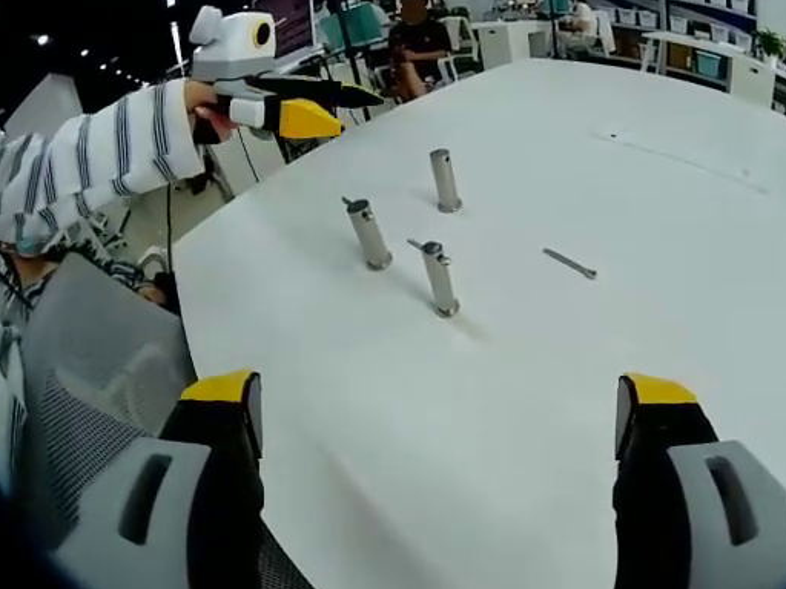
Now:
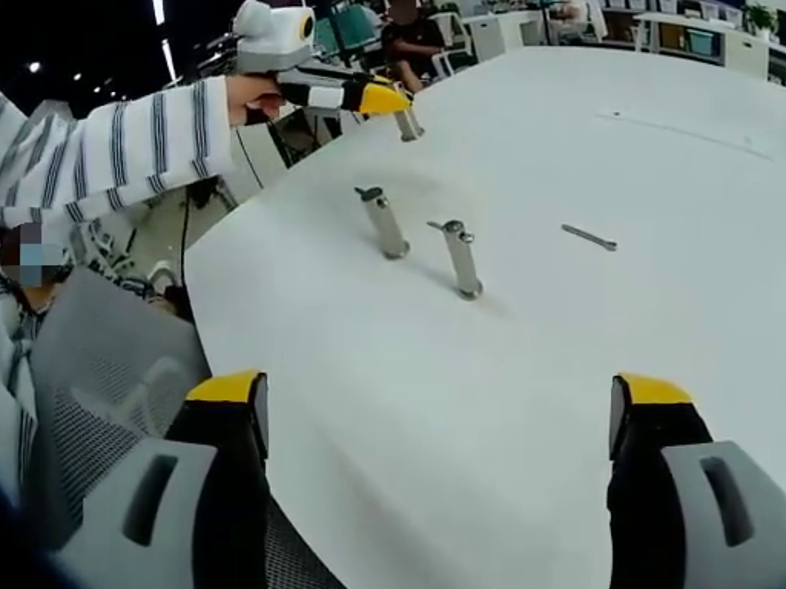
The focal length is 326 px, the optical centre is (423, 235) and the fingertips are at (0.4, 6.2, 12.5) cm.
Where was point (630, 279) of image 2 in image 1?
[610, 307]
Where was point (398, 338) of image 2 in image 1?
[375, 350]
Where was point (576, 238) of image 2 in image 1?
[557, 263]
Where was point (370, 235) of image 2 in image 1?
[354, 245]
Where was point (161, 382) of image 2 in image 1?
[145, 369]
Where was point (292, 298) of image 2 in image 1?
[276, 302]
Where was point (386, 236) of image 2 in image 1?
[369, 248]
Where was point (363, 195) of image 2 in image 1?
[349, 206]
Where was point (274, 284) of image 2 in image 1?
[258, 287]
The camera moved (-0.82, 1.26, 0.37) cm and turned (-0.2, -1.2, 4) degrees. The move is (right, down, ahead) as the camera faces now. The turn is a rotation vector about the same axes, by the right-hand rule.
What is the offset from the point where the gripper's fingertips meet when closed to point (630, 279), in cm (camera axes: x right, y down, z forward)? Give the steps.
Match in image 1: (610, 307)
Lens distortion: too large to triangulate
Estimated depth ≈ 20.2 cm
Right of the camera ≈ 15.1 cm
Down from the camera ≈ 3.2 cm
Offset = (right, down, depth) - fingertips = (15.1, 3.2, 20.2) - (0.4, 6.2, 12.5) = (14.7, -3.0, 7.7) cm
Between the fingers? no
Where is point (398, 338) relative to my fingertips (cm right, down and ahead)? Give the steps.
Match in image 1: (375, 350)
Lens distortion: too large to triangulate
Estimated depth ≈ 22.6 cm
Right of the camera ≈ -1.8 cm
Down from the camera ≈ 7.4 cm
Offset = (right, down, depth) - fingertips = (-1.8, 7.4, 22.6) - (0.4, 6.2, 12.5) = (-2.2, 1.2, 10.1) cm
Between the fingers? no
